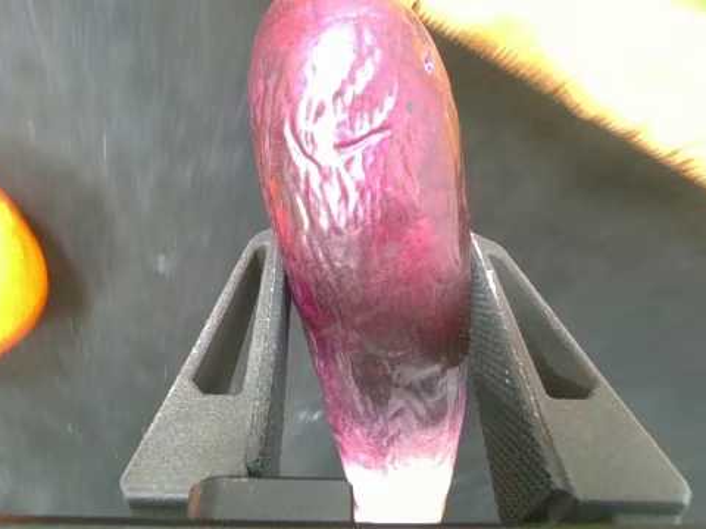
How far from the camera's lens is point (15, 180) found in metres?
0.19

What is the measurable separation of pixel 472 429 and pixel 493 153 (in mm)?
127

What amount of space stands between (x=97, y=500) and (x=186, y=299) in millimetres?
110

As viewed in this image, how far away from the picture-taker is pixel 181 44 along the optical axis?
188 millimetres

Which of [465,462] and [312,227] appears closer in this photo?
[312,227]

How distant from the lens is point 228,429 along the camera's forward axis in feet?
0.24

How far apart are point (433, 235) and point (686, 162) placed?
0.17m

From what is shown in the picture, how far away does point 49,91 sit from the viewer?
7.39 inches

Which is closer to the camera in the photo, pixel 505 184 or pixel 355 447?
pixel 355 447

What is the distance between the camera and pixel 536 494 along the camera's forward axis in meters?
0.07

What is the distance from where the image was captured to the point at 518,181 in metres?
0.21

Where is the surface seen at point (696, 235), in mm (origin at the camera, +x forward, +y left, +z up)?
(216, -153, 13)

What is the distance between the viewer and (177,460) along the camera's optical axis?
6.8 centimetres

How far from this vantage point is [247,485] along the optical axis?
6.2 centimetres

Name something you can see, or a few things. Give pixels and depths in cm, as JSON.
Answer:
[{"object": "eggplant", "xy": [364, 219], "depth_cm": 8.9}]

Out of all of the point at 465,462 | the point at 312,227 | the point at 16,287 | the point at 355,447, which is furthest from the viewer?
the point at 465,462

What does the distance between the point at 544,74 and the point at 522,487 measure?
6.74 inches

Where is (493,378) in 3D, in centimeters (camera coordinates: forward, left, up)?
(9.7, -2.8, -2.3)
